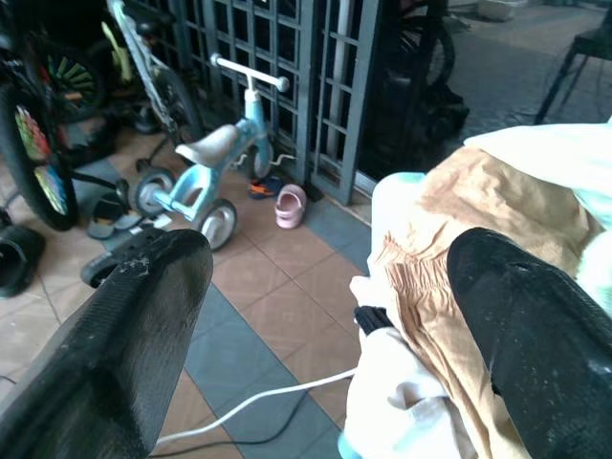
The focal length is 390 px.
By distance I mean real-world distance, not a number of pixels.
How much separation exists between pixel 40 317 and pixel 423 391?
108.0cm

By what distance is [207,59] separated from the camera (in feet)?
5.016

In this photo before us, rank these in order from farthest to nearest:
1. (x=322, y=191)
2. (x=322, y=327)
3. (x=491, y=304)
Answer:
(x=322, y=191), (x=322, y=327), (x=491, y=304)

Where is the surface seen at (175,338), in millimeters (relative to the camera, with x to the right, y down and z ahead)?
(-28, 23, 79)

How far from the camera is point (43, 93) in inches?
46.36

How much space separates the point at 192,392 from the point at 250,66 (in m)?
1.060

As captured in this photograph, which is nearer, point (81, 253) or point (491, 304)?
point (491, 304)

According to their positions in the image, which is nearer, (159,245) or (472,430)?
(159,245)

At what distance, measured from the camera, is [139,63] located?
1389mm

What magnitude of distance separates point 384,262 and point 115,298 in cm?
28.8

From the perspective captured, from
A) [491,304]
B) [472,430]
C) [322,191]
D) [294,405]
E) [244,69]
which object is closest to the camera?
[491,304]

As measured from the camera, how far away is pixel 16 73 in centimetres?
110.7

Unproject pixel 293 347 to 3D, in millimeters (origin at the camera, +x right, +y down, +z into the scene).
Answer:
(-47, 294, 956)

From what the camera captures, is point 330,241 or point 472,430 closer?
point 472,430

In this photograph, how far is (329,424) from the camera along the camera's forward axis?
2.757 ft

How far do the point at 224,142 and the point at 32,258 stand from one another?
638 mm

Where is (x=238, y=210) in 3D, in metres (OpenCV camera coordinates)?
(-0.247, -0.063, 1.298)

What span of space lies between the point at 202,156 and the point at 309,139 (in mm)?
366

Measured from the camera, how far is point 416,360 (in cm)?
24.5

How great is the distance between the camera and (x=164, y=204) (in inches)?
46.99

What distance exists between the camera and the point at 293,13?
3.732 feet

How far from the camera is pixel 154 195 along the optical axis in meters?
1.209
